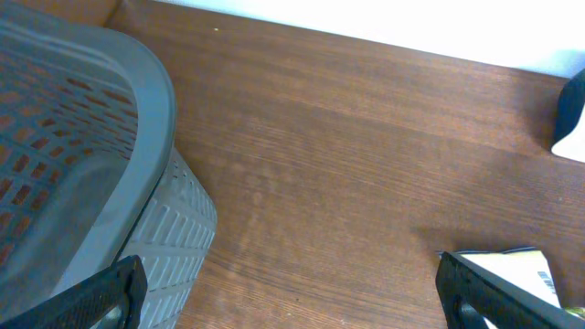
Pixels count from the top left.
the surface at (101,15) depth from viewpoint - 56 cm.
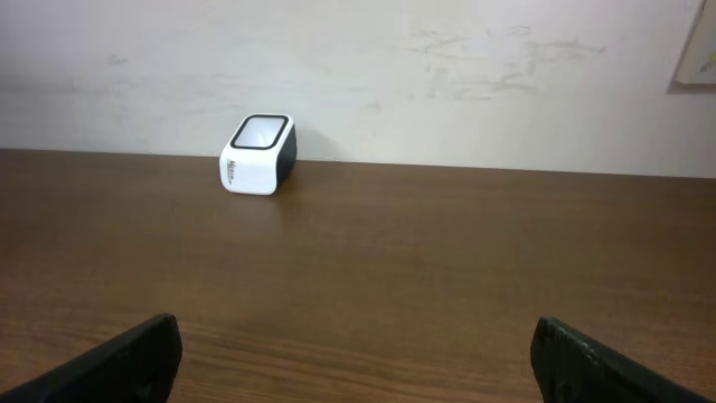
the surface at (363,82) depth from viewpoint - 58 cm.
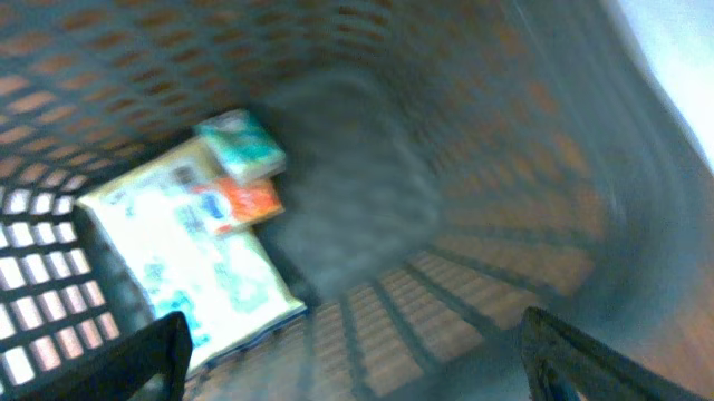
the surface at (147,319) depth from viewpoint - 36 cm.
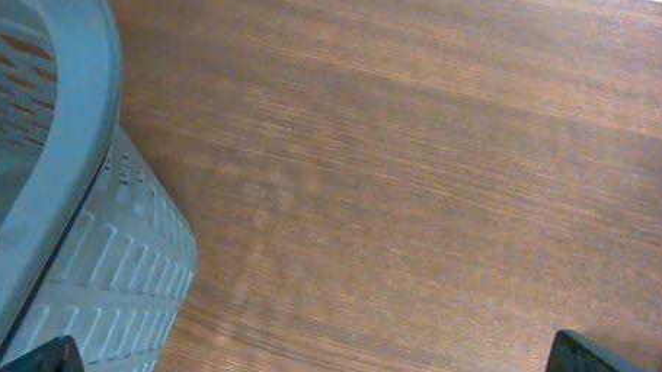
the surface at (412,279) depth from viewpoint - 40 cm.
